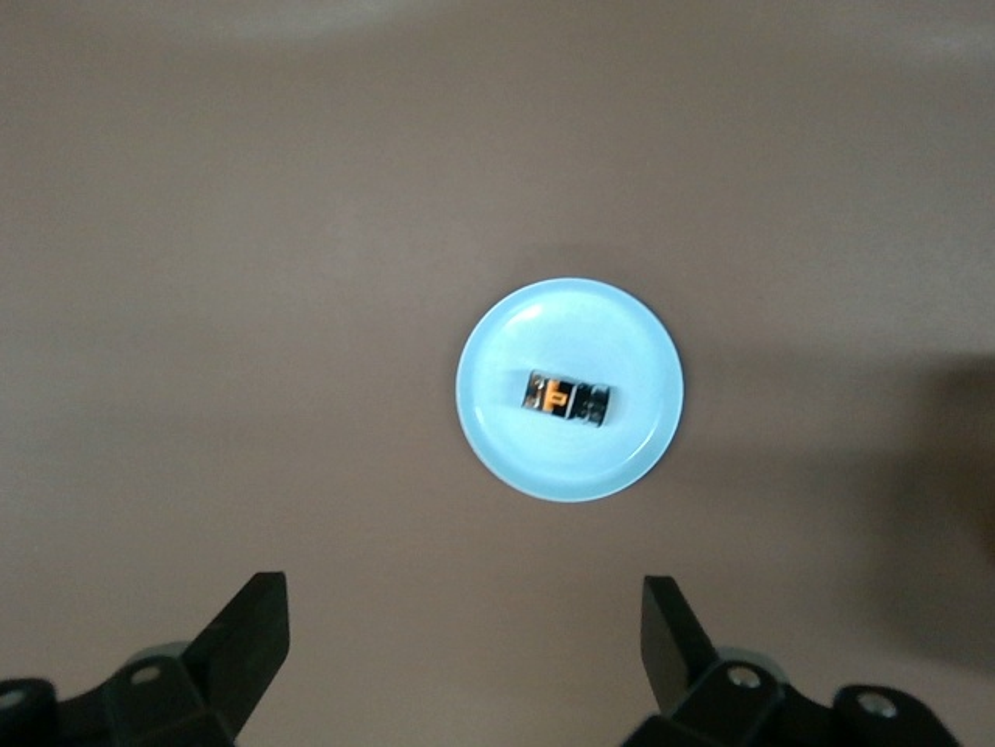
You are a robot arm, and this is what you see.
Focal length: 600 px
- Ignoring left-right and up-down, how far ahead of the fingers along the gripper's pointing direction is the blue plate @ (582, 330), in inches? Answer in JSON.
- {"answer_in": 13.6}
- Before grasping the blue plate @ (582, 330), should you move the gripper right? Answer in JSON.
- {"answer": true}
